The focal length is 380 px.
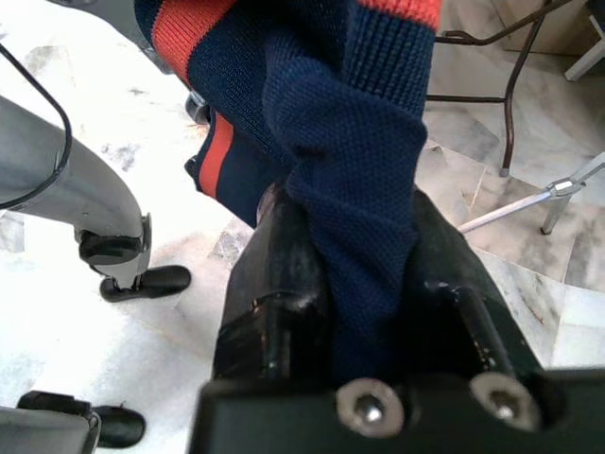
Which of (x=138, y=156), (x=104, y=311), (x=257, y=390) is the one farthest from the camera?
(x=138, y=156)

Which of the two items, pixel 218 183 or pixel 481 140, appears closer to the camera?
pixel 218 183

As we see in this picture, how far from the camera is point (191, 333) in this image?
0.80m

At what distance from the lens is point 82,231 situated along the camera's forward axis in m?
0.47

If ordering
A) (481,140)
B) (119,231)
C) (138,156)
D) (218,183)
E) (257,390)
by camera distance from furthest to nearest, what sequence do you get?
(481,140) → (138,156) → (119,231) → (218,183) → (257,390)

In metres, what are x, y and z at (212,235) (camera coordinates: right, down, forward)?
(-0.215, 0.031, 0.902)

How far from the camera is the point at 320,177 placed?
0.06 meters

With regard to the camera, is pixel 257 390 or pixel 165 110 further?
pixel 165 110

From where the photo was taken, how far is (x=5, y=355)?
73.1cm

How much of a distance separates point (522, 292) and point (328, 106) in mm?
1137

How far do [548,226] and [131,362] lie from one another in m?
1.13

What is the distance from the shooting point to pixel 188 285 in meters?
0.84

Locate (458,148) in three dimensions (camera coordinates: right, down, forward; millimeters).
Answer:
(477, -223, 1158)

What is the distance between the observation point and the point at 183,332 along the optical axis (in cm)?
80.1

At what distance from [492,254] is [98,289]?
986 mm

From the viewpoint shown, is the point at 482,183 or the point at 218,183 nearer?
the point at 218,183

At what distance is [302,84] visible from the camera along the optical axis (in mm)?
60

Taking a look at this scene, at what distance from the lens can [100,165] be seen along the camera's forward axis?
1.382 ft

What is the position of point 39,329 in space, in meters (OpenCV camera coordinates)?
(-0.529, 0.216, 0.758)

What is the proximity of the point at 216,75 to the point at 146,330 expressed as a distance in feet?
2.63

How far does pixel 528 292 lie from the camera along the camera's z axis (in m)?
1.02

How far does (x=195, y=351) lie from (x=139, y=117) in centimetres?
61.3

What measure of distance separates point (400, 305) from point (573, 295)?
123.6 centimetres
